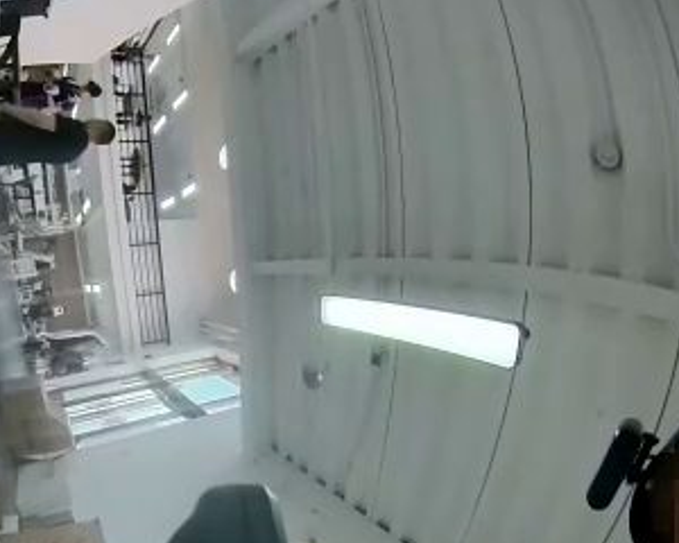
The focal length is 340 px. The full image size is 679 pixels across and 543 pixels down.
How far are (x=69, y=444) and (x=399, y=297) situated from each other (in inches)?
129.53

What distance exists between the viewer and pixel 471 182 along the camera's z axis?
1.91 meters

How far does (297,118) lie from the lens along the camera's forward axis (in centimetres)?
278.1

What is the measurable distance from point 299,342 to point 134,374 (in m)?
3.33

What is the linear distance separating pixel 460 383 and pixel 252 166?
229.4 cm

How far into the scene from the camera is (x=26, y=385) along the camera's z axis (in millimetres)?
2152

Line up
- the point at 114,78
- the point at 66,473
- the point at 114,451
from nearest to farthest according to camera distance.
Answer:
1. the point at 66,473
2. the point at 114,451
3. the point at 114,78

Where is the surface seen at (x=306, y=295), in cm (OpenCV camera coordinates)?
(-25.1, 18.1, 279.9)

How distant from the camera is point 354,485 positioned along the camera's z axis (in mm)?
2415

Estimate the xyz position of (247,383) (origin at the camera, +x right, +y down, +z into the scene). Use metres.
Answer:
(-0.792, 0.996, 2.950)

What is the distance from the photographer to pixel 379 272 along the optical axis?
2195mm

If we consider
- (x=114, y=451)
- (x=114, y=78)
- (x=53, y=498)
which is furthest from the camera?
(x=114, y=78)

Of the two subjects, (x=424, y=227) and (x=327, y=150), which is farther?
(x=327, y=150)

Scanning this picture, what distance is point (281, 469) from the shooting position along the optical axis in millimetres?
2847

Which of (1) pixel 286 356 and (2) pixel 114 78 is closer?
(1) pixel 286 356

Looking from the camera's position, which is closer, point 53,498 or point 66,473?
point 53,498

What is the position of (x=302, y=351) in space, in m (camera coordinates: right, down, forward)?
(-0.287, 0.651, 2.842)

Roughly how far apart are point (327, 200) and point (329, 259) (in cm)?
45.9

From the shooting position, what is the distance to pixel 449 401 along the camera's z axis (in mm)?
1961

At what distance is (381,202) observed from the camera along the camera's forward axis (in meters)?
2.31

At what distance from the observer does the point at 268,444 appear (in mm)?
3105

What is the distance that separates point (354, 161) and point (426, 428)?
1729mm

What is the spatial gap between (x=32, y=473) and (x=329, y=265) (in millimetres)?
3330
